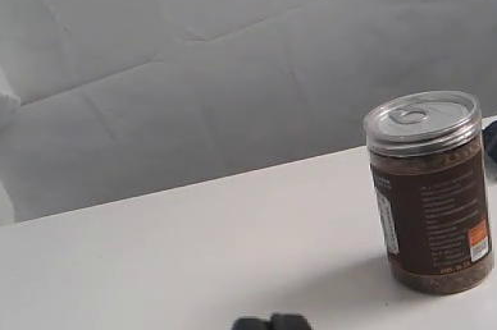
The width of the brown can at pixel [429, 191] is 6.6 cm.
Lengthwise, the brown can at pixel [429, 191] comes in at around 13.1 cm.
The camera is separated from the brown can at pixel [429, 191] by 37.8 cm.
